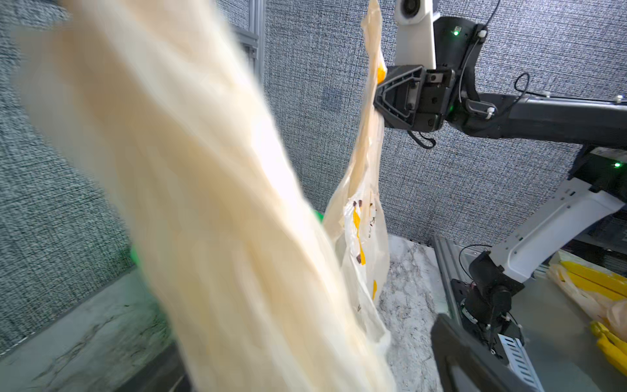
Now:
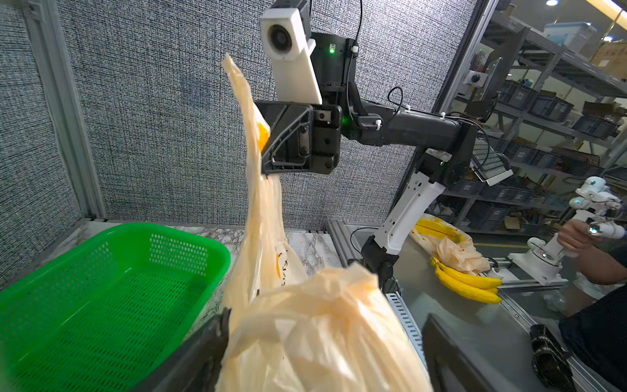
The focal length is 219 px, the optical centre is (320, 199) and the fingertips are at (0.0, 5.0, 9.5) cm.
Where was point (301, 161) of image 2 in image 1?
[406, 113]
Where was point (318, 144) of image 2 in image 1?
[425, 104]
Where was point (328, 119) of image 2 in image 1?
[439, 80]
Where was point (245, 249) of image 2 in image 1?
[349, 172]
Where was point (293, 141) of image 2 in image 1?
[402, 95]
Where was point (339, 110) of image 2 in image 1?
[451, 78]
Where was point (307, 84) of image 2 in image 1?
[425, 48]
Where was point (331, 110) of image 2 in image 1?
[444, 73]
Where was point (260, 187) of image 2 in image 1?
[369, 116]
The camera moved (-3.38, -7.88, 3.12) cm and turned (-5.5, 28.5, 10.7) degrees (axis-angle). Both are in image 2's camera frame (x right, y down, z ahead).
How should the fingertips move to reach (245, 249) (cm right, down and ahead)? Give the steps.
Match in image 1: (349, 172)
Lens distortion: small
With the camera's turn undone = (349, 172) rotated by (5.5, -28.5, -10.7) degrees = (228, 153)
Shift in y = 153 − 249 = -96 px
Pixels from centre = 153 − 199 = -46 px
Depth = (focal length × move down − pixels from centre × move ahead) / shift = (219 × (-7.88) − (-46) × 3.12) / (-96) = (-1725.72 − (-143.52)) / (-96) = -1582.2 / (-96) = 16.5 cm
Right of the camera ≈ -5.7 cm
Down from the camera ≈ 3.5 cm
Offset = (right, down, depth) − fingertips = (-5.7, 3.5, 16.5) − (0.0, 5.0, 9.5) = (-5.7, -1.5, 7.0) cm
If I closed now, would that point be between the fingertips? no
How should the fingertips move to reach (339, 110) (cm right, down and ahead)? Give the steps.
Match in image 1: (451, 78)
Lens distortion: small
With the camera's turn undone = (451, 78) rotated by (5.5, -28.5, -10.7) degrees = (309, 55)
Shift in y = 55 − 110 = -55 px
Pixels from centre = 55 − 199 = -144 px
Depth = (focal length × move down − pixels from centre × move ahead) / shift = (219 × (-7.88) − (-144) × 3.12) / (-55) = (-1725.72 − (-449.28)) / (-55) = -1276.44 / (-55) = 23.2 cm
Right of the camera ≈ 2.0 cm
Down from the camera ≈ -8.9 cm
Offset = (right, down, depth) − fingertips = (2.0, -8.9, 23.2) − (0.0, 5.0, 9.5) = (2.0, -13.9, 13.7) cm
If I closed now, would that point be between the fingertips? no
